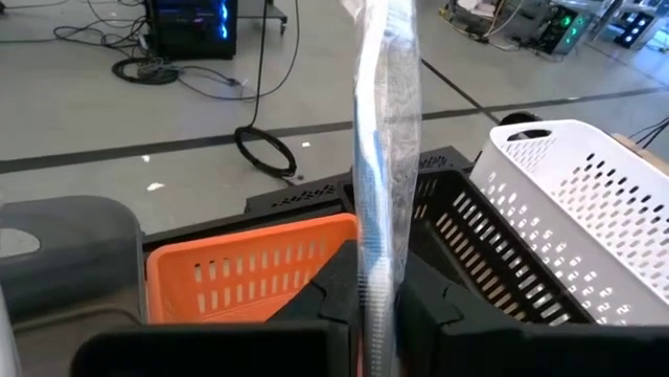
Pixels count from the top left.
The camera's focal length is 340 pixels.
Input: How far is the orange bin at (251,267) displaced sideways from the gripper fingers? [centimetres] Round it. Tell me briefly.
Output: 6 cm to the left, roughly.
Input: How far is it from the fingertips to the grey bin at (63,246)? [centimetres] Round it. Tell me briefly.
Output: 14 cm.
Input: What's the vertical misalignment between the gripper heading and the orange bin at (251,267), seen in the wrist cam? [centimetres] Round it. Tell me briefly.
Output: Should be 5 cm down.
